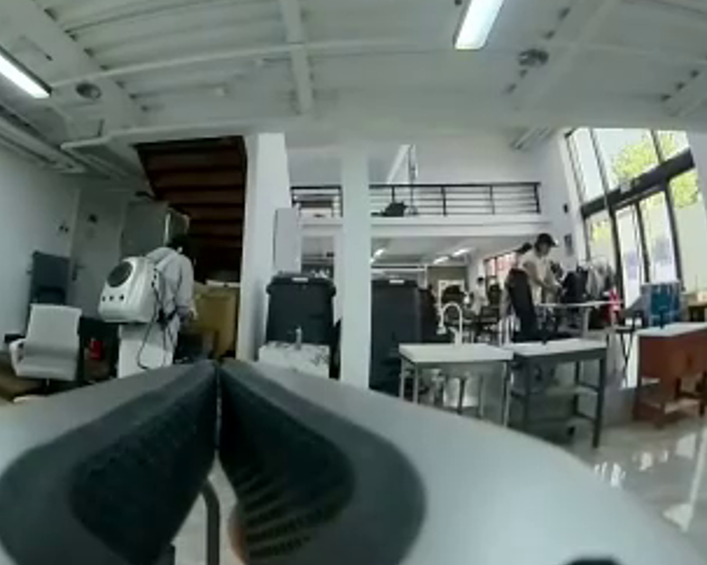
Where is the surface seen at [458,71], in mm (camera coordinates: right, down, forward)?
(956, -1629, 2650)

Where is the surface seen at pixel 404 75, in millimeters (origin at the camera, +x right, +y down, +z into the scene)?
(517, -1644, 2690)

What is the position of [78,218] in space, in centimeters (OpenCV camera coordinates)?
(-377.6, -74.6, 385.2)

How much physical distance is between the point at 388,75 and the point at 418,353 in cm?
216.7

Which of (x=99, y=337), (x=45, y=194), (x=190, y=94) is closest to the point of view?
(x=99, y=337)

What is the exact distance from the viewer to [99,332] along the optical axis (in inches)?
87.01

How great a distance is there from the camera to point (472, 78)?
277.4 cm

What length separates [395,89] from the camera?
9.511 ft

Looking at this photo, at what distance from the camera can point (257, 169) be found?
3.116 meters

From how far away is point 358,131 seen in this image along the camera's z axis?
2907 millimetres

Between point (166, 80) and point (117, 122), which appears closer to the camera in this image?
point (166, 80)

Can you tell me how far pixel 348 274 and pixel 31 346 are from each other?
272.7 cm

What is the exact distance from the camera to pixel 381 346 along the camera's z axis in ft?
10.173

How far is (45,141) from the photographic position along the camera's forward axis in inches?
106.08

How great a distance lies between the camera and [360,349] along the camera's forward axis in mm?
2811

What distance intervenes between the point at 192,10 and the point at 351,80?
4.766ft

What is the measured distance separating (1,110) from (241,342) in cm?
361.1

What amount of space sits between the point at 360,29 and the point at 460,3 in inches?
26.81

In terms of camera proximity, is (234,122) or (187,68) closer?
(187,68)

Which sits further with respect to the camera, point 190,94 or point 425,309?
point 425,309

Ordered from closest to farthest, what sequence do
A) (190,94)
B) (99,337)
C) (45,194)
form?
(99,337) < (190,94) < (45,194)

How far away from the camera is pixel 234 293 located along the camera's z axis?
9.965ft

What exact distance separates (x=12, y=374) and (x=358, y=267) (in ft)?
10.808
